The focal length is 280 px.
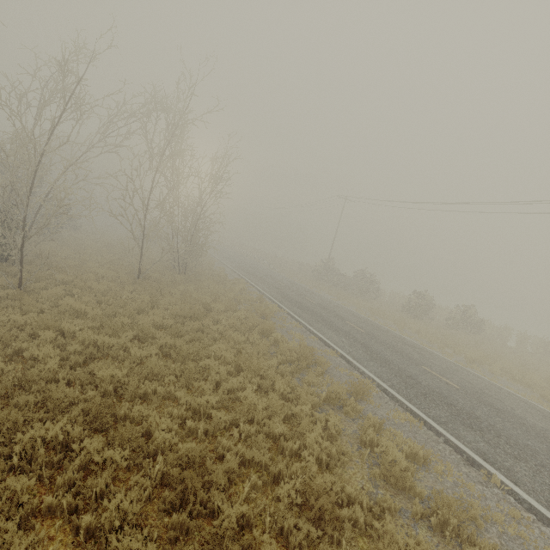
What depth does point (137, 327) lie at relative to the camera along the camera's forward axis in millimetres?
10438

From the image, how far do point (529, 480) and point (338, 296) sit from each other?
71.6 feet

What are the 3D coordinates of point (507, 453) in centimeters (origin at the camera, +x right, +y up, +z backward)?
(646, -495, -764)

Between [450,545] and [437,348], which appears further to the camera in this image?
[437,348]

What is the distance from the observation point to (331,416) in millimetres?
7094

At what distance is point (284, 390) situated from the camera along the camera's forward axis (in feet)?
27.5

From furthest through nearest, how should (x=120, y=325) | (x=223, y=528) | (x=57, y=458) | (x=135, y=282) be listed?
(x=135, y=282)
(x=120, y=325)
(x=57, y=458)
(x=223, y=528)

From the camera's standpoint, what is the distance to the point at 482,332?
78.5 feet

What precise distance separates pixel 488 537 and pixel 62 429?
8317 millimetres

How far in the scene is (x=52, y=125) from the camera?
11086mm

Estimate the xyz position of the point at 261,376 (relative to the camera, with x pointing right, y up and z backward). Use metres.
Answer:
(-0.44, -3.40, -9.18)

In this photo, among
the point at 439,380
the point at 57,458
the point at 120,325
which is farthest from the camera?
the point at 439,380

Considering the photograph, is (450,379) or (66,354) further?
(450,379)

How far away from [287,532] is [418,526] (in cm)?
256

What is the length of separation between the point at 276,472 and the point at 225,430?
1.70 meters

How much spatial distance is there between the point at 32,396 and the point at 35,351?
1.80 m

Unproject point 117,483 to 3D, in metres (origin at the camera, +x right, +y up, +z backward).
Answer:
(-2.77, -3.66, -4.83)

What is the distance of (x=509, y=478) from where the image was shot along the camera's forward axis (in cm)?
672

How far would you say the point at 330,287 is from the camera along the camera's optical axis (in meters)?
34.2

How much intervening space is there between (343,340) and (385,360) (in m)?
2.28

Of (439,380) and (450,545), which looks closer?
(450,545)

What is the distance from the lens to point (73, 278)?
47.3ft

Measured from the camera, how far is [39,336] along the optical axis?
838 centimetres
